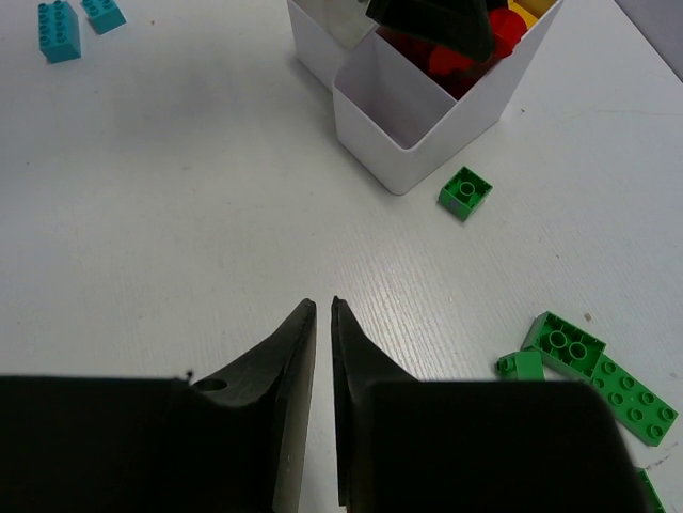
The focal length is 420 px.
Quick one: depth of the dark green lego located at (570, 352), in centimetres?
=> 30.7 centimetres
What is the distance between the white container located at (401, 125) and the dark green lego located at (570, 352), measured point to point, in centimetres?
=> 23.5 centimetres
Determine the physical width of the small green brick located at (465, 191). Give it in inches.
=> 1.3 inches
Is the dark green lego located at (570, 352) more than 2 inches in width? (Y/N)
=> N
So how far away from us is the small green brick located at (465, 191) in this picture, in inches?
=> 14.6 inches
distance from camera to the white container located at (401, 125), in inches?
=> 15.0 inches
